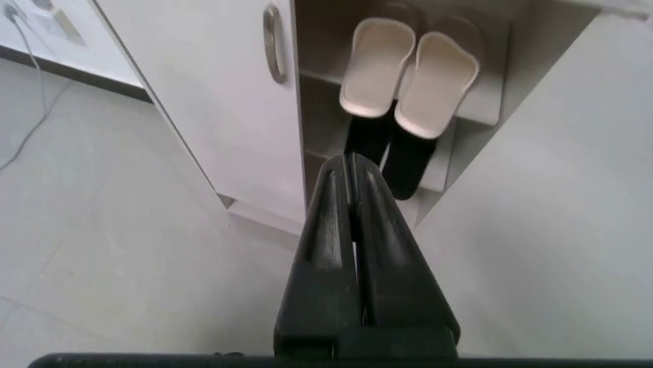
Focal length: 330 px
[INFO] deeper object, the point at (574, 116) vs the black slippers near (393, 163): the black slippers near (393, 163)
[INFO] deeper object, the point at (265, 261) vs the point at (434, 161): the point at (265, 261)
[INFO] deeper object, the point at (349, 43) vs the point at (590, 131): the point at (349, 43)
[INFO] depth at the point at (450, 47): 19.9 inches
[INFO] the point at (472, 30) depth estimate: 21.7 inches
